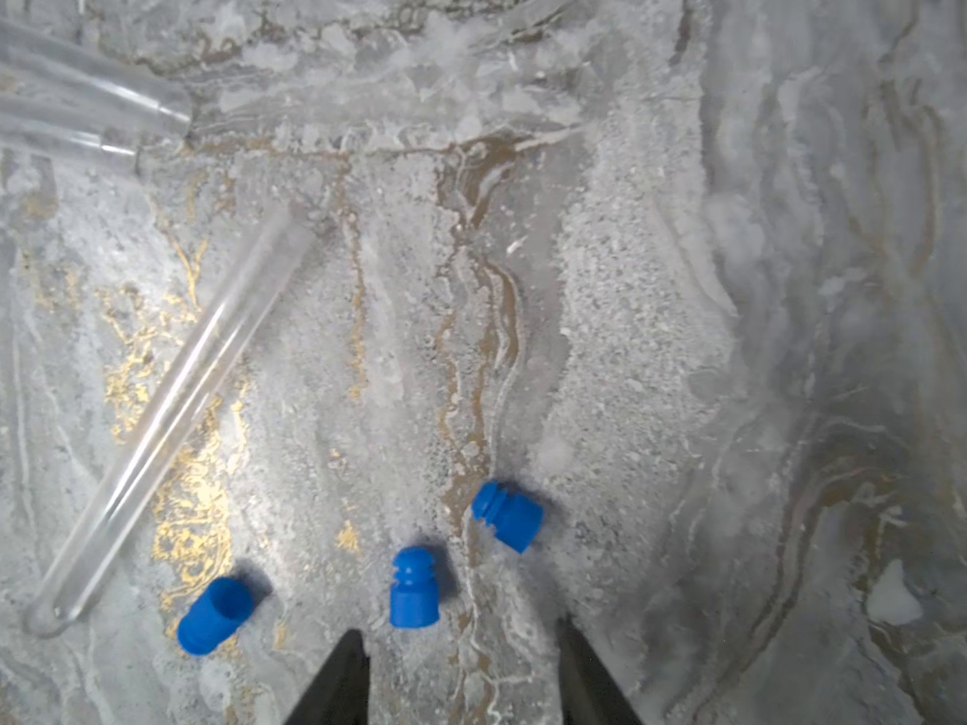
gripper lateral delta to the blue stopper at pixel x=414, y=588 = Left 18mm
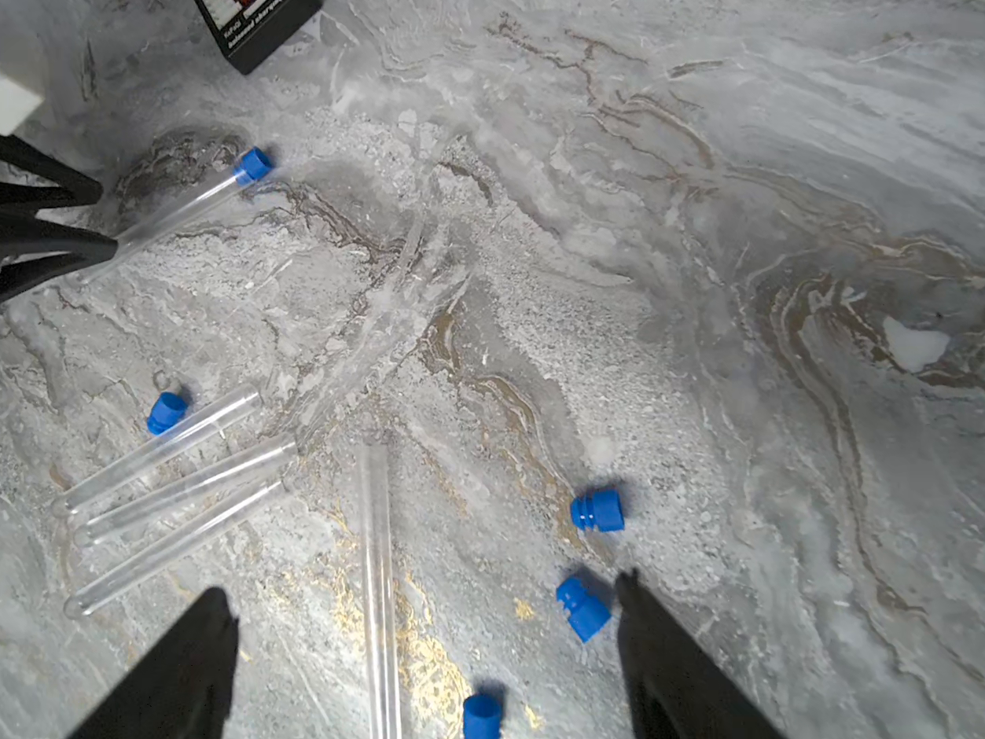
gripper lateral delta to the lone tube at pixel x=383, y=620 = Left 25mm
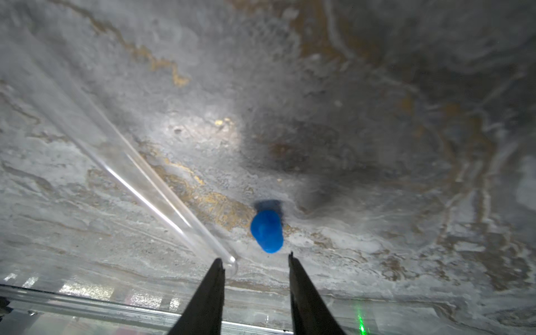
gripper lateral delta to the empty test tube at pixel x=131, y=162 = Left 66mm
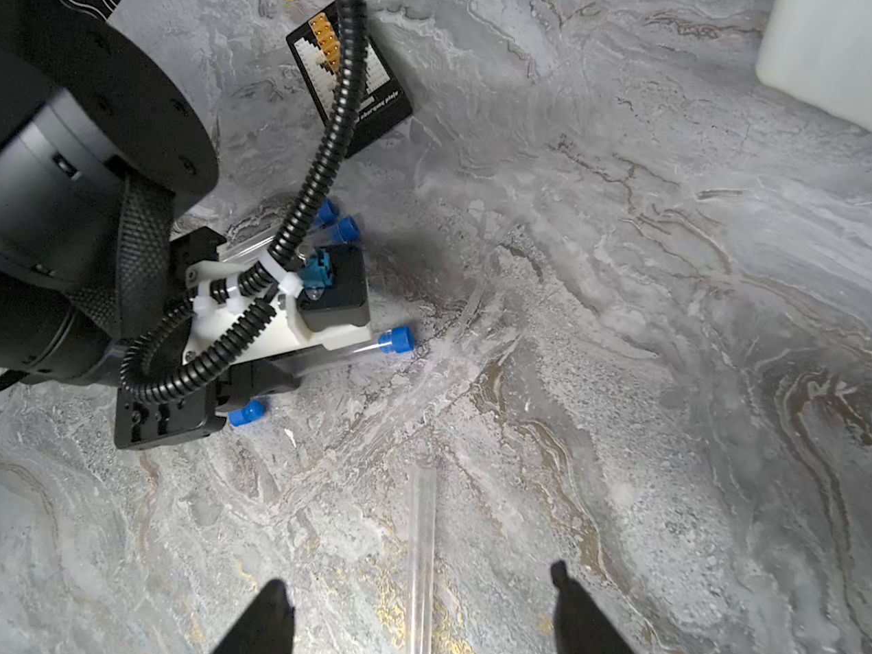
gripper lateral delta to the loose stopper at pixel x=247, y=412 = Left 121mm
